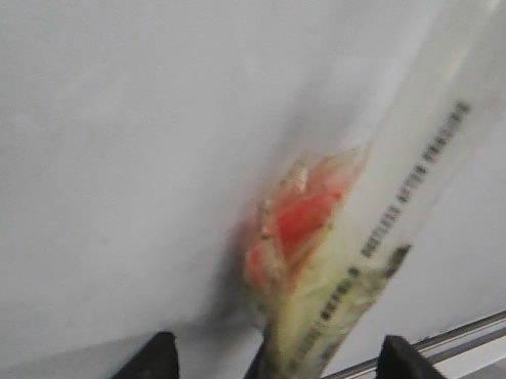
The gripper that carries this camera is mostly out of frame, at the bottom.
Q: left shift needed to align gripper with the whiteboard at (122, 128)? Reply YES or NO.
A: YES
